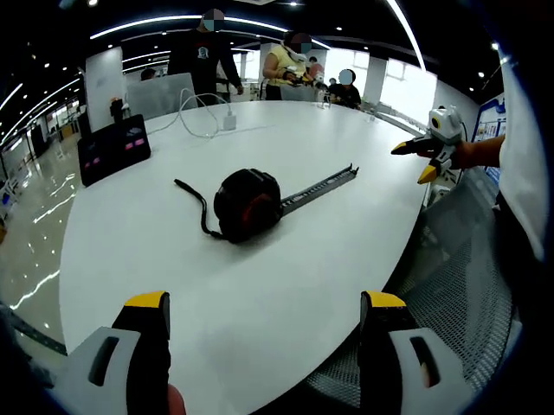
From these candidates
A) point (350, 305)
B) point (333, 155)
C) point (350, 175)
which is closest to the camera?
point (350, 305)

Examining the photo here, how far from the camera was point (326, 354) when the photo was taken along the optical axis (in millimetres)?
139

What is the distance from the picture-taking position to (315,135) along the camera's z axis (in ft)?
2.078

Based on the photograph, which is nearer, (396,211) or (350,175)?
(396,211)

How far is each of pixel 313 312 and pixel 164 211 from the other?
270 millimetres

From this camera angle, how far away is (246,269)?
0.702 ft

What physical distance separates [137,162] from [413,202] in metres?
0.737

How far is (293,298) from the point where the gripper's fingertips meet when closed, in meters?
0.088

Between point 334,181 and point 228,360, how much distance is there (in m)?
0.354

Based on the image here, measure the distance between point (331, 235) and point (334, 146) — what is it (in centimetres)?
40.4

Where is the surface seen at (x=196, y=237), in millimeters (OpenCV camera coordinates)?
(-105, 39, 242)

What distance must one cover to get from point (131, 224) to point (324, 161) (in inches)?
18.12

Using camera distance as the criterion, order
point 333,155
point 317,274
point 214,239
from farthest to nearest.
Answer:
point 333,155 > point 214,239 > point 317,274

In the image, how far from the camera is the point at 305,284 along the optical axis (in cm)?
20.3

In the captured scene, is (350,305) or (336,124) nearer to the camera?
(350,305)

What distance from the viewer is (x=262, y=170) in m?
0.389

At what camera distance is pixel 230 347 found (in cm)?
14.2

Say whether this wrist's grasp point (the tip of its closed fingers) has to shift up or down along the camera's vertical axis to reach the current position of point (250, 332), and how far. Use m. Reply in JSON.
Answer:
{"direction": "down", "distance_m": 0.068}

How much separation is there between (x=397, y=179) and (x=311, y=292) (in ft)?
1.488

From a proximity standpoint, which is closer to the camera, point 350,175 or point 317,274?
point 317,274

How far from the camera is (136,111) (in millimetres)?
757

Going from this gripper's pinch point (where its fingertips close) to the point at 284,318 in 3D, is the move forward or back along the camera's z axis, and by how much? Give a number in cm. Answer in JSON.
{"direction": "forward", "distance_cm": 5.5}

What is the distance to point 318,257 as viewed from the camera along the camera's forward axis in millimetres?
234

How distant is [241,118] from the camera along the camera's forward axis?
73.4cm

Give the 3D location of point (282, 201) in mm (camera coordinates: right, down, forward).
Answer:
(19, -15, 301)

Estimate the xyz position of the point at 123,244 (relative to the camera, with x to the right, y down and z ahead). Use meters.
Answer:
(-0.228, 0.053, 0.211)

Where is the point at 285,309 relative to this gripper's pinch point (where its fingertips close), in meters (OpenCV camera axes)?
(0.012, 0.051, 0.064)
